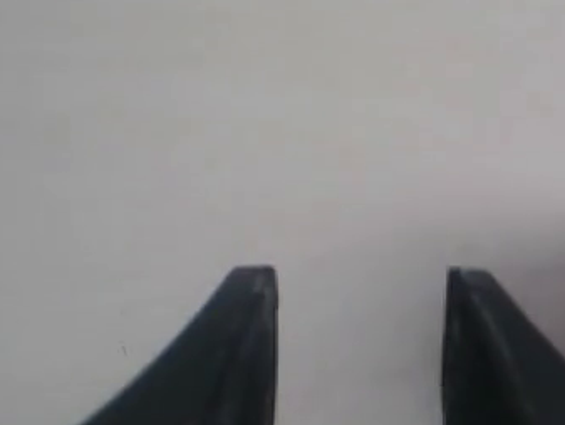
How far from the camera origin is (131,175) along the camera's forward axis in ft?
1.321

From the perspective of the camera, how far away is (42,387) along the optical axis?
1.202ft

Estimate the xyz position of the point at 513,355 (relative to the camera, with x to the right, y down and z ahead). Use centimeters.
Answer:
(2.5, 1.6, 9.2)

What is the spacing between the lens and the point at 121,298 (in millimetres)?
384

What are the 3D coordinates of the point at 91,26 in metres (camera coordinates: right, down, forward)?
(-0.097, -0.095, 0.425)

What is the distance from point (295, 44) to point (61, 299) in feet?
0.581

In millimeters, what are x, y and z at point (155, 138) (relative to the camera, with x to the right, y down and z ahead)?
(-62, -36, 411)

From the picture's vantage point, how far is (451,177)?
17.25 inches

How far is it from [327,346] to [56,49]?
0.196m

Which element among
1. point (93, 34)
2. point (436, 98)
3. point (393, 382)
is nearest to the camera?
point (393, 382)

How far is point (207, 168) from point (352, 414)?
0.134 meters

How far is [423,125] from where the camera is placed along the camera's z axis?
44.6 cm

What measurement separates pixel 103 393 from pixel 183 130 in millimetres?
127

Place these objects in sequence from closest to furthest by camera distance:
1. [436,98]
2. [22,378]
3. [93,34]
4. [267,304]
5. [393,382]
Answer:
[267,304], [22,378], [393,382], [93,34], [436,98]

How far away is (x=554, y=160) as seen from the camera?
45.6 centimetres

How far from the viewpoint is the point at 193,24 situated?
1.438 ft

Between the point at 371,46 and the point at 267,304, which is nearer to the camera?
the point at 267,304

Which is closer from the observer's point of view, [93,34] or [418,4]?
[93,34]

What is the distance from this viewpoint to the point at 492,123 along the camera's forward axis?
45.6 cm

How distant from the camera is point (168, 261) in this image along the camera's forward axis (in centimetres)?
39.3

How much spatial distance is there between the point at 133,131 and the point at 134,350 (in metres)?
0.104

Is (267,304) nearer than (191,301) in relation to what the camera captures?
Yes

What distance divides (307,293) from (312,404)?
0.162 ft
